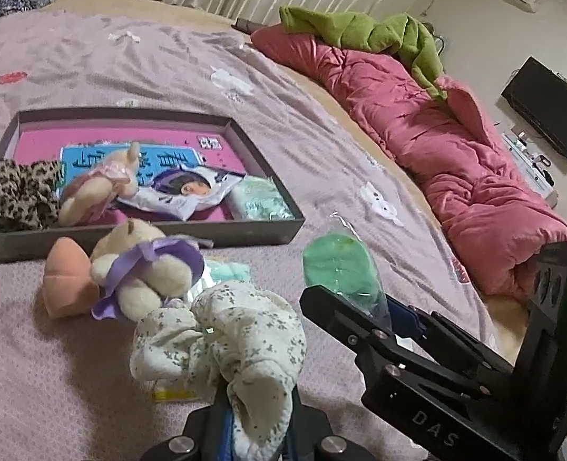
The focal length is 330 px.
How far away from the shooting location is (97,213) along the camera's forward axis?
22.1 cm

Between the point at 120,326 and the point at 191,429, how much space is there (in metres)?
0.150

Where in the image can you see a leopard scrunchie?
(22, 193)

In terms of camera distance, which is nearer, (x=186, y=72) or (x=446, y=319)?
(x=446, y=319)

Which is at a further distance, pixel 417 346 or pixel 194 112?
pixel 194 112

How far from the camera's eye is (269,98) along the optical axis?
0.642m

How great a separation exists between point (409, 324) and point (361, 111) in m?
0.836

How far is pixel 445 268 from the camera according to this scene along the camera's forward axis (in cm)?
50.3

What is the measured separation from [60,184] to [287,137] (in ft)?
1.214

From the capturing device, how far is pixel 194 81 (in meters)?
0.553

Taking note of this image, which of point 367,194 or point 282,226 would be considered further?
point 367,194

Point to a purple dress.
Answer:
[140,267]

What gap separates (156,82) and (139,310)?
1.576 ft

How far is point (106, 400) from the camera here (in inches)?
6.14

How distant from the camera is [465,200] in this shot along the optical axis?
687mm

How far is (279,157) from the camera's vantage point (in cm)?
47.5

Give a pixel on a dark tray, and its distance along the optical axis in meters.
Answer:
(227, 234), 0.287 meters

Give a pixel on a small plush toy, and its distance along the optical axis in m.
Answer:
(104, 183), 0.212 m

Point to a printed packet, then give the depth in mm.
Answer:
[178,189], 285 mm

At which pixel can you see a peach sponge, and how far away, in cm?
(68, 277), 16.1 cm

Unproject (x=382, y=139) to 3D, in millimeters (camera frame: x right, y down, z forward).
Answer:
(279, -265, 864)

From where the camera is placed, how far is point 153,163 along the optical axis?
0.342 meters

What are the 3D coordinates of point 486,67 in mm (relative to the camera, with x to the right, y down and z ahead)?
(1725, -1500, 2124)
